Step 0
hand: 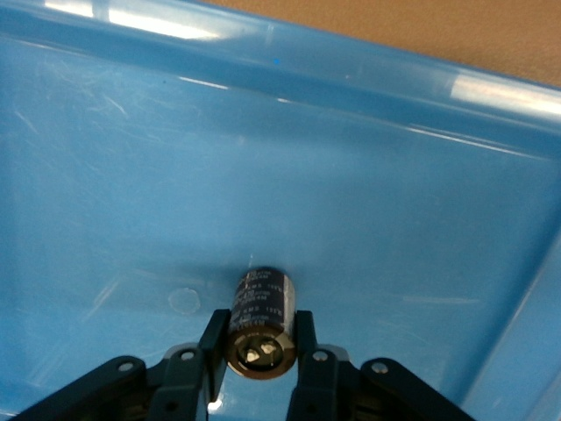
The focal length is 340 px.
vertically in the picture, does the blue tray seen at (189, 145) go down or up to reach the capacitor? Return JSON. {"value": "down"}
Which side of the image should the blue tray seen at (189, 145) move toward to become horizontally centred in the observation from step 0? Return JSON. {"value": "right"}
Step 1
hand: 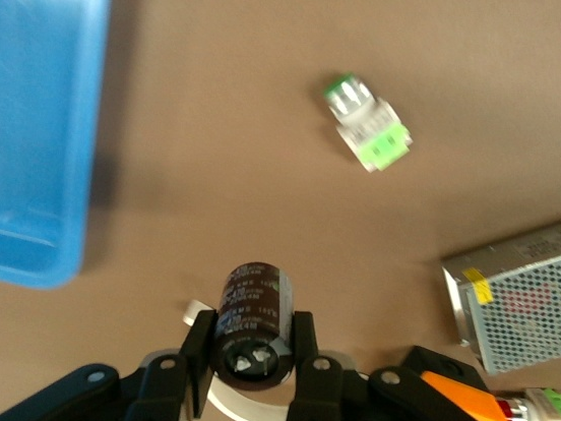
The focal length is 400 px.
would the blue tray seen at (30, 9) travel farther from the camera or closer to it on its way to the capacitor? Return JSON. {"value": "closer"}
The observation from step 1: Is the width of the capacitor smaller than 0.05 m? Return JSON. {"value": true}
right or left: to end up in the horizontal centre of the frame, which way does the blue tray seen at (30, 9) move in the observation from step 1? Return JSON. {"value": "right"}
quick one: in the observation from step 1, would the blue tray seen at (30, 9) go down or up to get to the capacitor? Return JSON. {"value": "down"}
